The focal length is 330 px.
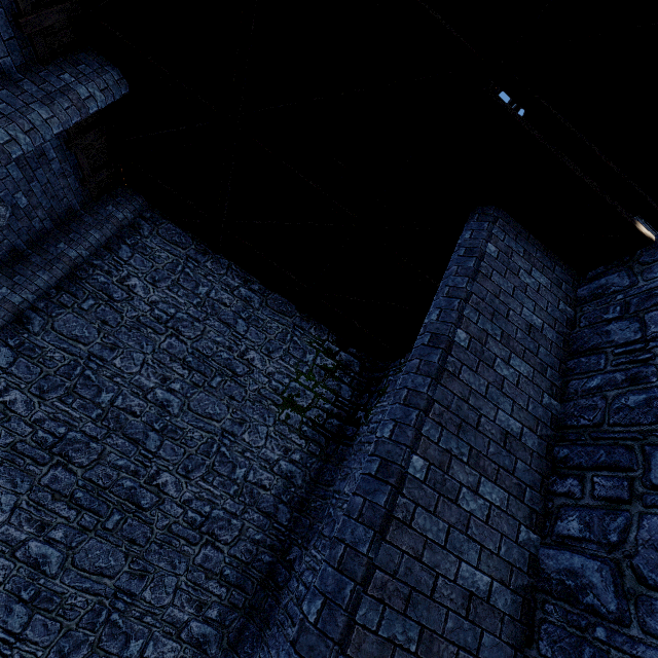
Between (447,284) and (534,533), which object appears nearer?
(534,533)

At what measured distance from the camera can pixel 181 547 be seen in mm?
7102

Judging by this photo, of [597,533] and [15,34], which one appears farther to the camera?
[15,34]

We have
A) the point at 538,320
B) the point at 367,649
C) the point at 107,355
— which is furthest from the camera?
the point at 107,355

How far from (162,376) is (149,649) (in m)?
5.35

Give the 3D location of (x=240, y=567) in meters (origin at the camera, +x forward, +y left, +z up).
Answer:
(7.38, 2.00, -5.34)

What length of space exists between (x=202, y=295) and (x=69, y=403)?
3.81m

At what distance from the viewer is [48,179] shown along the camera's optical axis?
6859 millimetres

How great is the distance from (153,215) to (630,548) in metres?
11.0

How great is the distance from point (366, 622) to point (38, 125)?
770 cm

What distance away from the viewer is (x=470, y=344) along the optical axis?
145 inches

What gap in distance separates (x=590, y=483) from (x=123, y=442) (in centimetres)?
825

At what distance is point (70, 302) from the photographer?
7766 mm

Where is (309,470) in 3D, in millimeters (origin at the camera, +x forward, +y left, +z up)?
(8531, 493, -3666)

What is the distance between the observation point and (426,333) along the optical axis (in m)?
3.75

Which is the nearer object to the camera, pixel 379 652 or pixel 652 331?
pixel 379 652

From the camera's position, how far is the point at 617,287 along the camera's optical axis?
4.23m

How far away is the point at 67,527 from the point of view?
21.4 ft

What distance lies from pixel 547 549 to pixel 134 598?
763 cm

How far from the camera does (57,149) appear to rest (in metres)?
6.61

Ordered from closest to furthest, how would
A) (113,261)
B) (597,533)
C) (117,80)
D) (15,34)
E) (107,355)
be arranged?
1. (597,533)
2. (15,34)
3. (117,80)
4. (107,355)
5. (113,261)

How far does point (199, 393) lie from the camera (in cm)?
820

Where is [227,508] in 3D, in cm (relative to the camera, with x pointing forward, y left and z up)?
(765, 235, -417)
